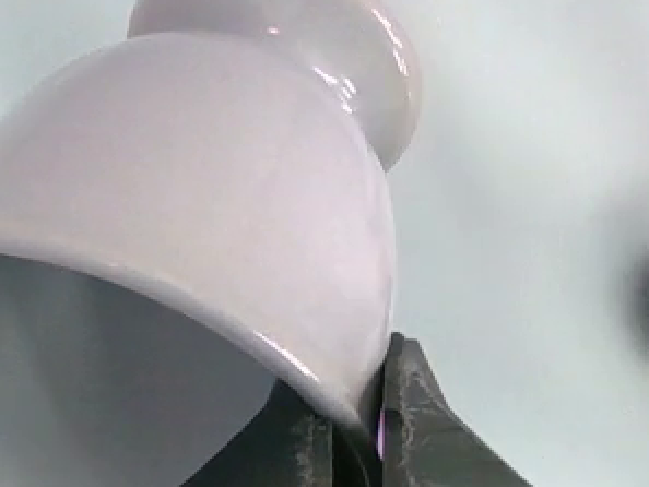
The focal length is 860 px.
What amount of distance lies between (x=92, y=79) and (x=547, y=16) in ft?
1.581

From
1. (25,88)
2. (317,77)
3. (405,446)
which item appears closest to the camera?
(405,446)

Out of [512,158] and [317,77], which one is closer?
[317,77]

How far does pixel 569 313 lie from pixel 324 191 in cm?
44.0

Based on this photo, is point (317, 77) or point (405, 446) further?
point (317, 77)

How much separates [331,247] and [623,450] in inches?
19.24

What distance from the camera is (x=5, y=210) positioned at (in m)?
0.110

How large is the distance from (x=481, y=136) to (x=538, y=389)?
6.40 inches

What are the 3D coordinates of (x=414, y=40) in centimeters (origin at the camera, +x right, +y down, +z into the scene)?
(5.5, -12.2, 51.5)

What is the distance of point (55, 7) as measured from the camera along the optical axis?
424 mm

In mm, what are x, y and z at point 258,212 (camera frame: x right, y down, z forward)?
(-9, -4, 123)

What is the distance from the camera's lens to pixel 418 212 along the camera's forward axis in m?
0.502

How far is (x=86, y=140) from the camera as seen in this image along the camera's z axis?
12.4cm

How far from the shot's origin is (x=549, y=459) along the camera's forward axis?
20.67 inches

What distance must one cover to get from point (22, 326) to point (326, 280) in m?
0.071

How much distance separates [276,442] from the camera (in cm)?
9.7

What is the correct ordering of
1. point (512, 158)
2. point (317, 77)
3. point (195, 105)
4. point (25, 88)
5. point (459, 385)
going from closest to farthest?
point (195, 105), point (317, 77), point (25, 88), point (459, 385), point (512, 158)

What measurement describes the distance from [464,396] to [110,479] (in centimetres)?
36.4

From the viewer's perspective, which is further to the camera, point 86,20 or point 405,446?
point 86,20

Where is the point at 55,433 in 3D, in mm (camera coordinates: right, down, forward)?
(-50, 36, 163)

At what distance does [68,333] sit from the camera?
17.0 centimetres

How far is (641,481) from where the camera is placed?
559 mm

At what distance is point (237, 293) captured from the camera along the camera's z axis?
0.111m
